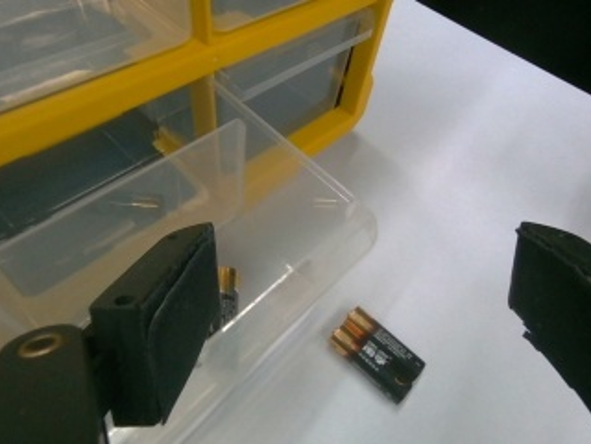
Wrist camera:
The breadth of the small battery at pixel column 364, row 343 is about 2.4cm.
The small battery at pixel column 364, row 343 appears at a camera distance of 21.8cm.
